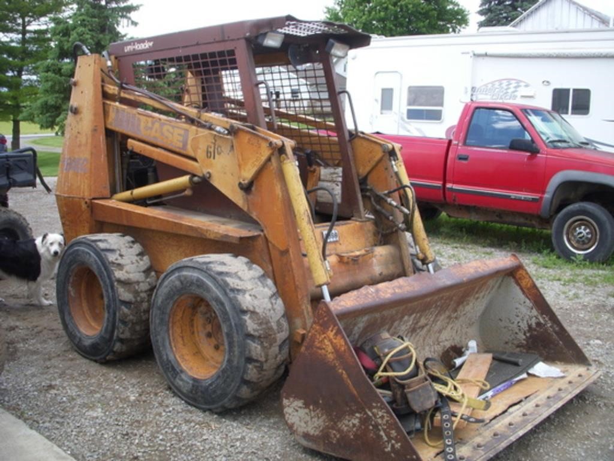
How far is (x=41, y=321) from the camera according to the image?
6016mm

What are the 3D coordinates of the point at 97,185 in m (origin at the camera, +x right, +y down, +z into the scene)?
(-1.61, -0.34, 5.25)

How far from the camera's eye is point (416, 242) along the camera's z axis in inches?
184

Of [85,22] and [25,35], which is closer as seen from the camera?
[85,22]

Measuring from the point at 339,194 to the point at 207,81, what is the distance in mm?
1291

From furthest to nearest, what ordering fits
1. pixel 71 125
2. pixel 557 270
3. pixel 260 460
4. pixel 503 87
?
1. pixel 503 87
2. pixel 557 270
3. pixel 71 125
4. pixel 260 460

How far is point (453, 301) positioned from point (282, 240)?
4.17 feet

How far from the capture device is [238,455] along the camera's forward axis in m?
3.63

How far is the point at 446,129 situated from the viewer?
11703mm

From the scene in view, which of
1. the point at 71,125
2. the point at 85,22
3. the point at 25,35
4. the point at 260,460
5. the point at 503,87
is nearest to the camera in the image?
the point at 260,460

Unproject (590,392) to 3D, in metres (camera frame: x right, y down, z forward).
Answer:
(1.86, 1.06, 4.48)

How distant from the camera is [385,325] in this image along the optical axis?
4148 mm

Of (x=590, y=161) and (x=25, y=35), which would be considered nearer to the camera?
(x=590, y=161)

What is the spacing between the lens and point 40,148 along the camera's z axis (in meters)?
27.8

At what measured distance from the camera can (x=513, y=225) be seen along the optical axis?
939 centimetres

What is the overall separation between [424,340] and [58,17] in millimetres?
20688

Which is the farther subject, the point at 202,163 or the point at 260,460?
the point at 202,163

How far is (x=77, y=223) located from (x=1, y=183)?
201cm

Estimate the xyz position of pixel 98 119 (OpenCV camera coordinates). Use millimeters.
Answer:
(-1601, -848, 5250)

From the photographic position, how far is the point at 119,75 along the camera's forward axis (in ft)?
17.7

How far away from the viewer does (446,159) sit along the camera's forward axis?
9422mm

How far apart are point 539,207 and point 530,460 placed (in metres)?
5.57

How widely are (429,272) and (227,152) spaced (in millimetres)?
1515
